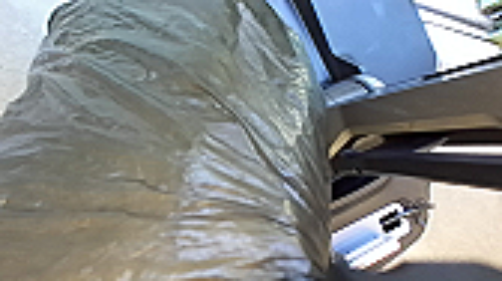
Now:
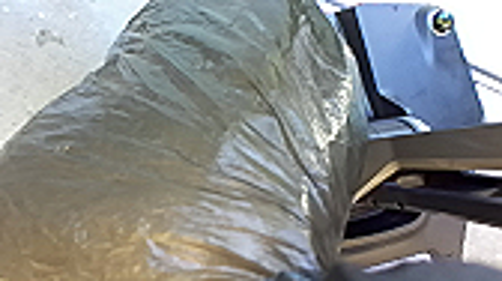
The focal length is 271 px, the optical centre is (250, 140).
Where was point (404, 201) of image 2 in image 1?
[361, 166]
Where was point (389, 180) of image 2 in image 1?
[346, 148]
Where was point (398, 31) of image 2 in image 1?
out of view
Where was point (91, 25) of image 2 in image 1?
[17, 25]
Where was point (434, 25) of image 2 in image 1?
out of view
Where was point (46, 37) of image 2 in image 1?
out of view
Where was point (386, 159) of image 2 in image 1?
[338, 129]
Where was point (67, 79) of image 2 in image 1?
[4, 91]
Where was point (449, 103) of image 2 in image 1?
[403, 51]
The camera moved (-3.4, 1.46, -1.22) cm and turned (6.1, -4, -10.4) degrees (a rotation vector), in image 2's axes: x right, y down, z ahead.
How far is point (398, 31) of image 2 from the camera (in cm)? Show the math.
In image 1: out of view, so can't triangulate
Estimated depth: about 55.3 cm
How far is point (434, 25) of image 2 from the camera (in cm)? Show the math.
In image 1: out of view, so can't triangulate
Estimated depth: about 56.2 cm
